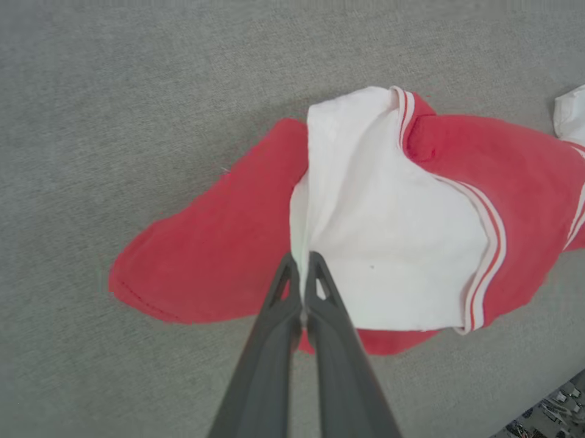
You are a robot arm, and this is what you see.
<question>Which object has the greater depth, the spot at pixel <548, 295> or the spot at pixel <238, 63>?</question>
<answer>the spot at pixel <548, 295></answer>
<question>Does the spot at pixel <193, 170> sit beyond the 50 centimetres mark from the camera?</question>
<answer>nope</answer>
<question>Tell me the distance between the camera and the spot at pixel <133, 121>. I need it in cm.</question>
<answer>18.3 centimetres</answer>
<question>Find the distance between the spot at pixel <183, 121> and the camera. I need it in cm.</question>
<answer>18.7 centimetres</answer>
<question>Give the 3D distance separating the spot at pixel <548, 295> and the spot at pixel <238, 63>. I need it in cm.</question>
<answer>31.1 centimetres</answer>
